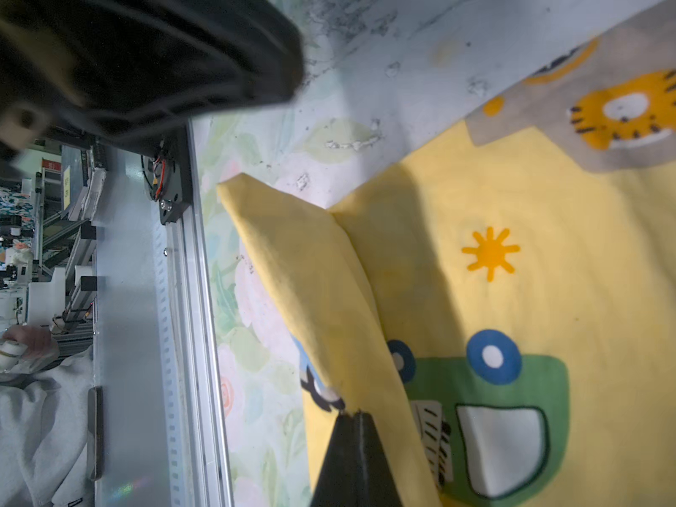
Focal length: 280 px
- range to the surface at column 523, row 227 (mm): 101
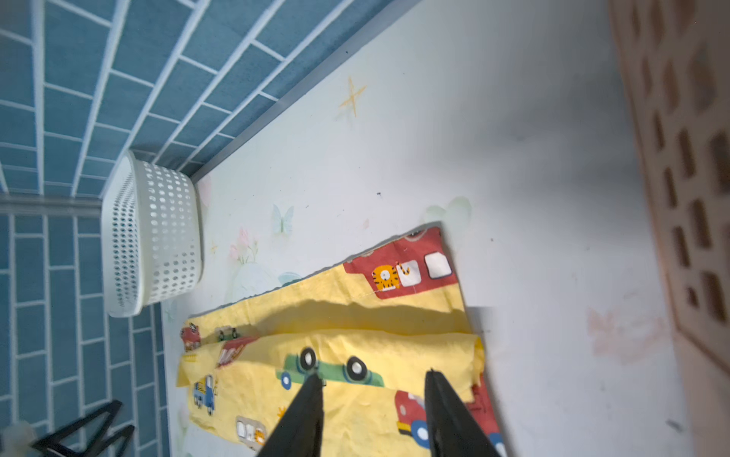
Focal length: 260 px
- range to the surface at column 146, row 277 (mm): 371
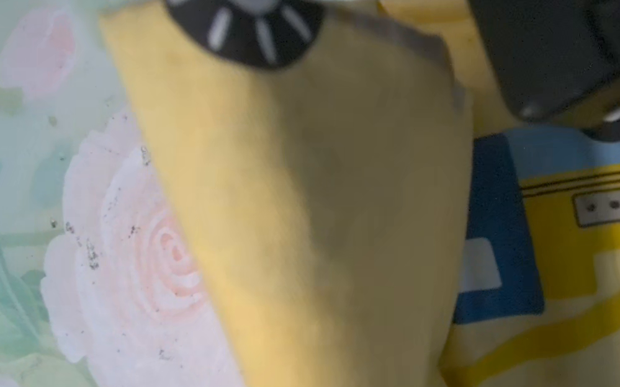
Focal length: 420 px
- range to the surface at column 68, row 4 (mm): 182
